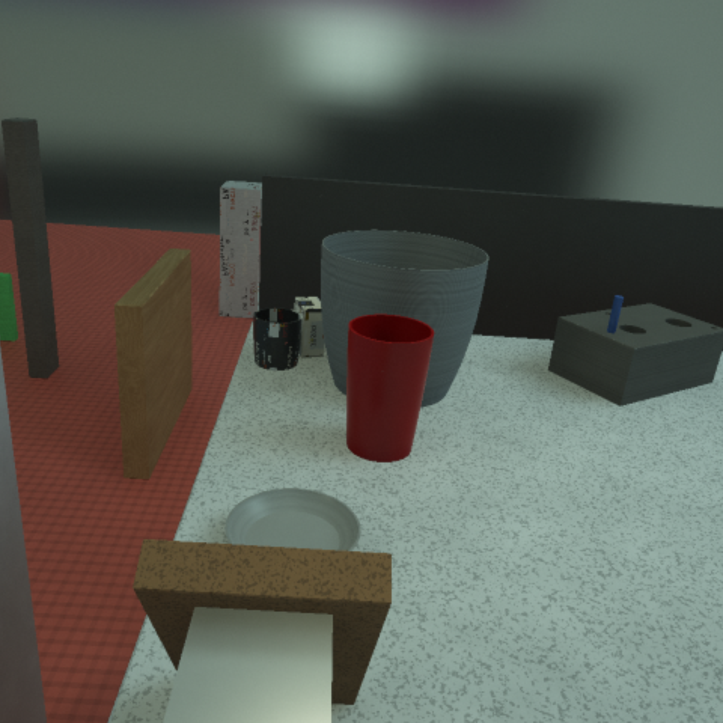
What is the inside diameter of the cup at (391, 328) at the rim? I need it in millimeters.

70

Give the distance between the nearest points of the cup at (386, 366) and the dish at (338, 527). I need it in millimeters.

88

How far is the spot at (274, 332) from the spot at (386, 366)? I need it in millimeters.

227

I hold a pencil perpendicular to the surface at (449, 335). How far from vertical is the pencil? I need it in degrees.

83

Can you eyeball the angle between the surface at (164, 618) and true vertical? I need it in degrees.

31

